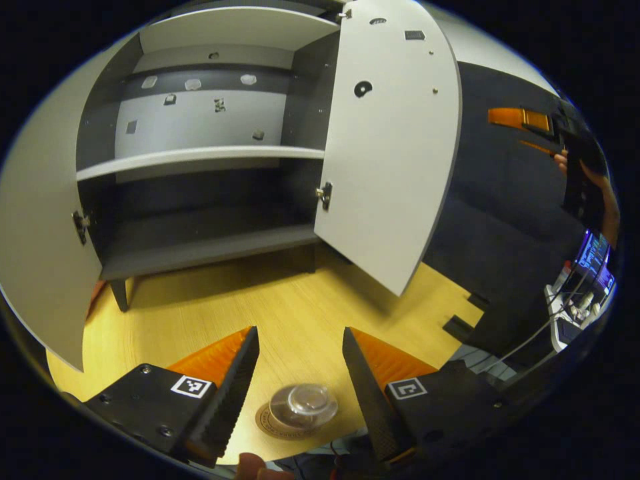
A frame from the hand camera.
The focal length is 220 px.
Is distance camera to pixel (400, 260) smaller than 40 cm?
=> Yep
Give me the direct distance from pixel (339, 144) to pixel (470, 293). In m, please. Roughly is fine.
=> My estimate is 0.55 m.
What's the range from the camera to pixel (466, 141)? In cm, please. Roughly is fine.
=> It's roughly 72 cm from the lens.
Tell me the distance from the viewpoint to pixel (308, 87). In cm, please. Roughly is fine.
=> That's 41 cm.
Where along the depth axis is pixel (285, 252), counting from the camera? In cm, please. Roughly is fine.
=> That's 56 cm.
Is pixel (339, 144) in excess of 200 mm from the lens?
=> Yep
